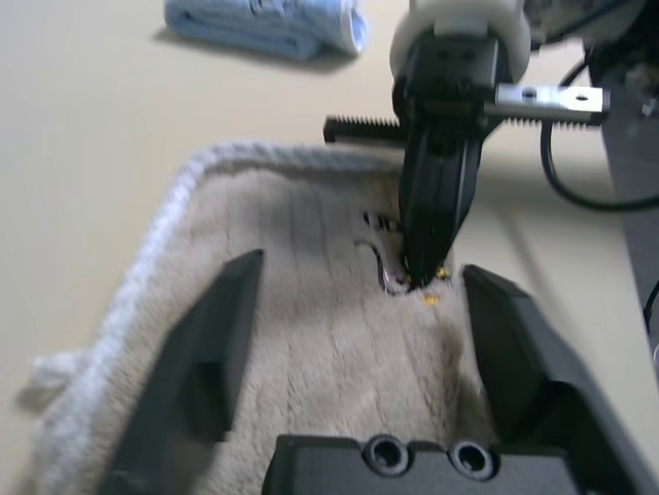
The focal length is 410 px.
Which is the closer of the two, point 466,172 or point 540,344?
point 540,344

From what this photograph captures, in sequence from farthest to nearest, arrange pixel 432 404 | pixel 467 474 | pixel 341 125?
pixel 341 125, pixel 432 404, pixel 467 474

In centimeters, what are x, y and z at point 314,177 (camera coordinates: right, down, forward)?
(-0.8, -4.0, 22.7)

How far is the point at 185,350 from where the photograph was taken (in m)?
0.081

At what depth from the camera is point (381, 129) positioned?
221 mm

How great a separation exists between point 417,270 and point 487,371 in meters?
0.076

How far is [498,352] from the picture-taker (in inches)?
4.28

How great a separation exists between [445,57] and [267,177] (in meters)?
0.108

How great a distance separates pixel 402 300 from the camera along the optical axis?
0.187m

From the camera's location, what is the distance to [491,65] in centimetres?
18.6

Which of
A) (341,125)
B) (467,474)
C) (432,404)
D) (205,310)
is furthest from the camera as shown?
(341,125)

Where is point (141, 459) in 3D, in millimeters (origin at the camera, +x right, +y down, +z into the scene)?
(-28, 31, 61)

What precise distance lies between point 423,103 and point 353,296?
9.7 centimetres

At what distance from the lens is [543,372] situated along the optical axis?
87 mm

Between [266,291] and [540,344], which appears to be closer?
[540,344]

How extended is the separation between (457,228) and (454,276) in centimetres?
3.3

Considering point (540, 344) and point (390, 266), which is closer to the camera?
point (540, 344)

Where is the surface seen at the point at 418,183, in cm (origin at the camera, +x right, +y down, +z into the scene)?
(4.1, -3.1, 19.0)

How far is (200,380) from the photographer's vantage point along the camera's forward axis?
81 mm

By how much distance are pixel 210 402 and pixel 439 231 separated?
0.418ft

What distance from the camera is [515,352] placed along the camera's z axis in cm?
9.9

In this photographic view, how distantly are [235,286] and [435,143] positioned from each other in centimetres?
13.1

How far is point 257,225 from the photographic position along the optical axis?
0.205 meters
